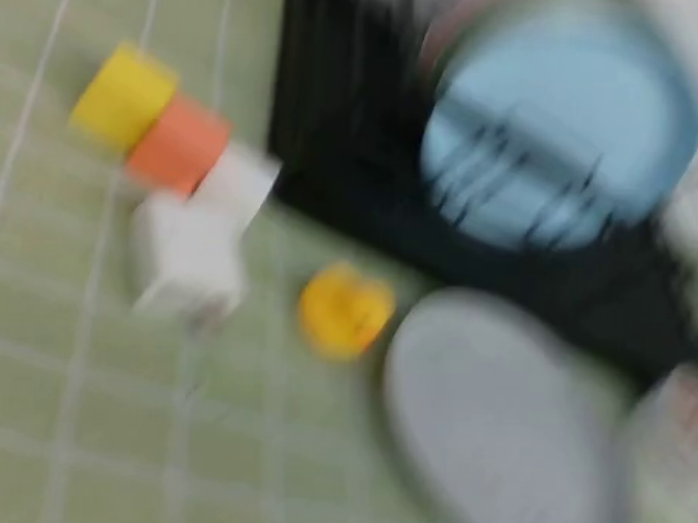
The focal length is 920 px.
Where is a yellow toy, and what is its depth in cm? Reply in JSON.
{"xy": [347, 307], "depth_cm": 48.6}
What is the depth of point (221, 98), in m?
0.566
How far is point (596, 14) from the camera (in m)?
0.565
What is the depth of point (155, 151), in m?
0.466
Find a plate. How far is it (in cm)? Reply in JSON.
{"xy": [508, 447], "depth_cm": 54.9}
